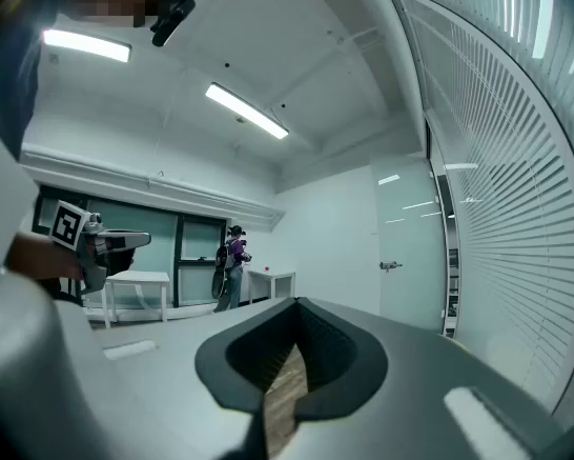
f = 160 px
Can you tell how far the surface at 398,308 is from the camera? (in m) Digits only.
1.40
Is the surface at 363,257 nearer the camera than the surface at 331,200, or is it the reverse?
surface at 363,257
Could you estimate how far the surface at 301,212 is from the camera? (in m) Digits only.
3.14
How far away does the surface at 263,213 sit from the point where this was shot? (in m) Digits only.
3.55
How far into the scene is the surface at 183,123, counting from the camera? (in m) Digits only.
2.28
What is the depth value of the surface at 224,110? (in m) Digits only.
2.14
Can you measure the surface at 224,110 to the surface at 331,200? (in m) Digits only.
2.40
